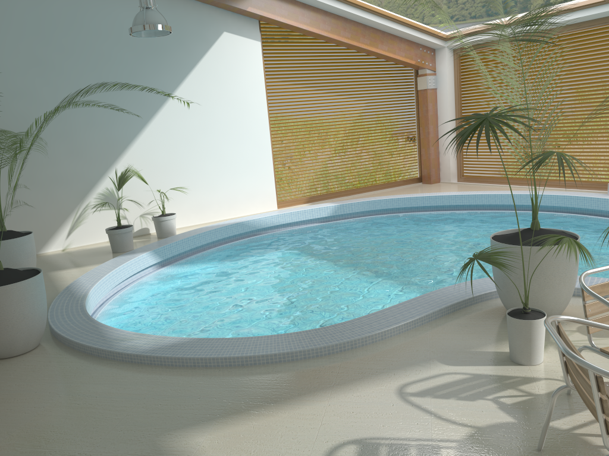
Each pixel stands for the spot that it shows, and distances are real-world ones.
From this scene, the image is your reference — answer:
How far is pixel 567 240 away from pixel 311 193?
15.0 meters

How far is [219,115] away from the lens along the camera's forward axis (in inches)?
384

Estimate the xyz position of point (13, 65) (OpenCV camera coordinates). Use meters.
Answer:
(-4.37, -2.45, 7.93)

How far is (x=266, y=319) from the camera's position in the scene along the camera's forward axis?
545 cm

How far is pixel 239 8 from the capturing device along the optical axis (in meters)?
9.38

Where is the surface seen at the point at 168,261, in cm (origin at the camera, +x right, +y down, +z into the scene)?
(-210, 52, 816)

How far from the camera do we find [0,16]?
7758 millimetres

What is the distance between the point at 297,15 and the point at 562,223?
603 cm

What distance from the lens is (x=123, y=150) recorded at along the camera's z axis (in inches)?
351

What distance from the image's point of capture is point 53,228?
8.49 meters

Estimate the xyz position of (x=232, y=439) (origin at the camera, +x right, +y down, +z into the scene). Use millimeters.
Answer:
(-406, 1187, 2960)

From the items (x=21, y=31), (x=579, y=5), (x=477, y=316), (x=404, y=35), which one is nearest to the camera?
(x=477, y=316)

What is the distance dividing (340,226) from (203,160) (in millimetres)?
2803

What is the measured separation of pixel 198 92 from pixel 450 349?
7.21 meters

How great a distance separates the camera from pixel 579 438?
2692 millimetres

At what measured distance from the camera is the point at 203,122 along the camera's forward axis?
31.5 feet

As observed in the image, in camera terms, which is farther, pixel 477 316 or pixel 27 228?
pixel 27 228

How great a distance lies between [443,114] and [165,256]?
7401 mm

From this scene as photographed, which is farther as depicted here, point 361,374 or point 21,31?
point 21,31

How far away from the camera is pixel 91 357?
4259 millimetres

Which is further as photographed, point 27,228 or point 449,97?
point 449,97

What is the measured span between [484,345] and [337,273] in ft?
10.4

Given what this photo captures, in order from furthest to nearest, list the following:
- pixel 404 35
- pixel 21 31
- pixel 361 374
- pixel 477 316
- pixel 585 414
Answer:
pixel 404 35
pixel 21 31
pixel 477 316
pixel 361 374
pixel 585 414
